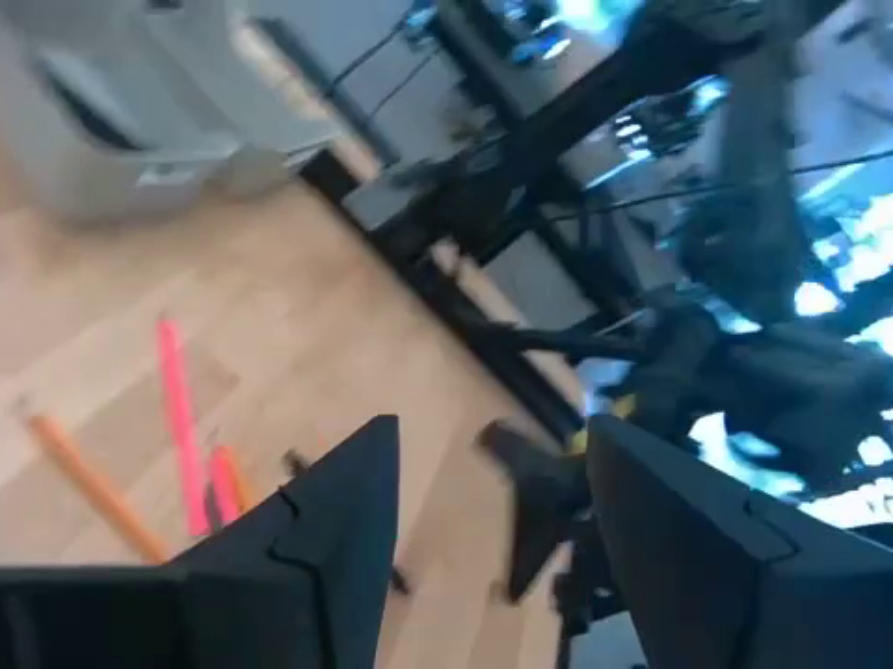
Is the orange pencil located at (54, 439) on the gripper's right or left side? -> left
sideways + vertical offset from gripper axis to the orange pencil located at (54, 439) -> left 23.5 centimeters, down 11.6 centimeters
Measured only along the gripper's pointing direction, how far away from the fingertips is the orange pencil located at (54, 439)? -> 20.7 centimeters
